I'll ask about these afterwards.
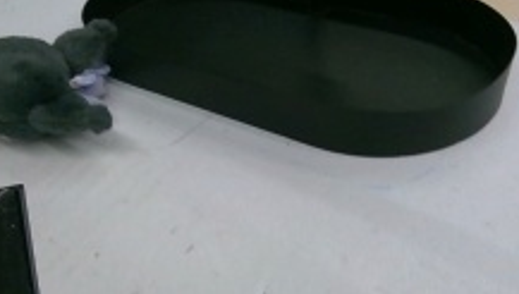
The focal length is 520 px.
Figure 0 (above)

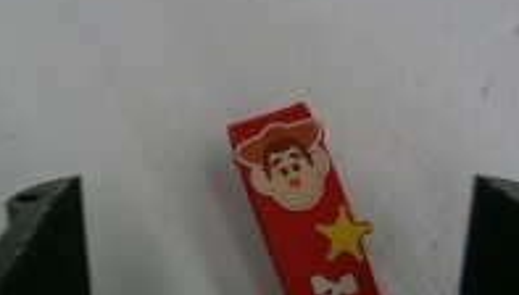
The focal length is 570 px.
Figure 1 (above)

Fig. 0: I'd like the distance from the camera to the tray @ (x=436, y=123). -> 26.5 cm
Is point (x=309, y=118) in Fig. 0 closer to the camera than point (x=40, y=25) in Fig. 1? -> Nope
